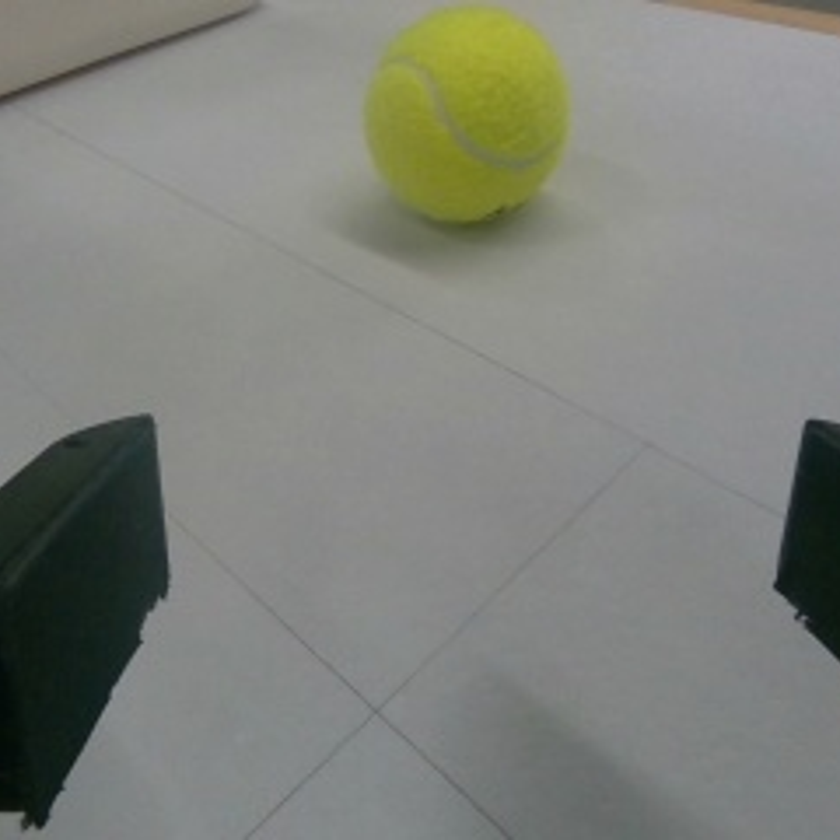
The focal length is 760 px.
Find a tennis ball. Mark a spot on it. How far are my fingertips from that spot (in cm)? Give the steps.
Where the fingertips would meet: pixel (460, 478), depth ≈ 11.2 cm
Tennis ball: pixel (467, 96), depth ≈ 22.1 cm
Ahead = object depth - fingertip depth = 22.1 - 11.2 = 10.9 cm
Right of the fingertips ≈ 1.1 cm
Down from the fingertips ≈ -10.3 cm
Distance = sqrt(ahead^2 + right^2 + down^2) = sqrt(10.9^2 + 1.1^2 + (-10.3)^2) = 15.0 cm
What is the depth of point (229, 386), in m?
0.213
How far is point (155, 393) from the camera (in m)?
0.212
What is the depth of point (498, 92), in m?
0.222
